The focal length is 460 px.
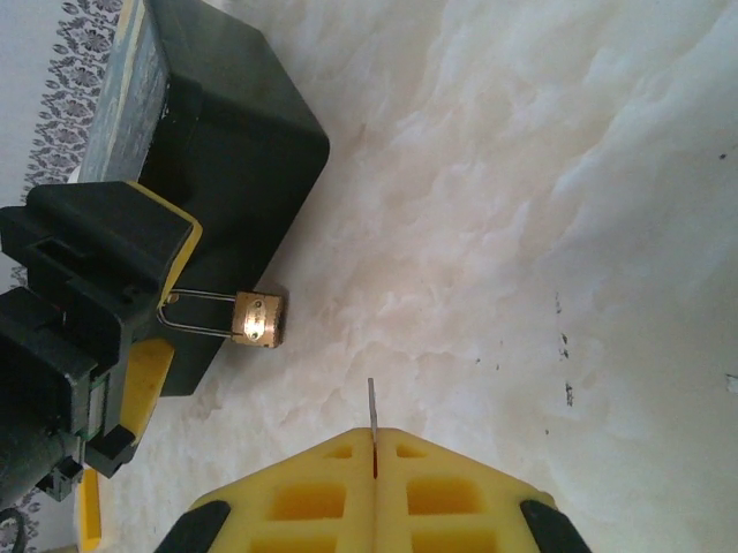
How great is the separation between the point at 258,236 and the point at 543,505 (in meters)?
0.225

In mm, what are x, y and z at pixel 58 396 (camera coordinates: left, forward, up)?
(103, 148, -38)

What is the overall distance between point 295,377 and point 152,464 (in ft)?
0.843

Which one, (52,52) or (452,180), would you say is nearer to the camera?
(452,180)

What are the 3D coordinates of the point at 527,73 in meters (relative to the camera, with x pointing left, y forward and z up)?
(-0.055, 0.156, 0.072)

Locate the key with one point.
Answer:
(371, 406)

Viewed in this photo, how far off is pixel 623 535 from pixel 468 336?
7.2 centimetres

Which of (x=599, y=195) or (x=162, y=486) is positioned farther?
(x=162, y=486)

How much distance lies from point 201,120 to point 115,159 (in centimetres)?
8.4

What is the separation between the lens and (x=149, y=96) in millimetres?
207

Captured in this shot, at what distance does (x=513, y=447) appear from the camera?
14.4 cm

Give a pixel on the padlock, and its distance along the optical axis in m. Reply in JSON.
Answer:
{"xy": [260, 317], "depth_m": 0.250}

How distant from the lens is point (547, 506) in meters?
0.062

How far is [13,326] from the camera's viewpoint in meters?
0.145

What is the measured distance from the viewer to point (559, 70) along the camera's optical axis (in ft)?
0.482

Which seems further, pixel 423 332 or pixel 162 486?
pixel 162 486

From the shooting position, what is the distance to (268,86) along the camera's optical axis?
249 millimetres

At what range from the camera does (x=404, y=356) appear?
0.185 m

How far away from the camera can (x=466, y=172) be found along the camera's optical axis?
172 mm
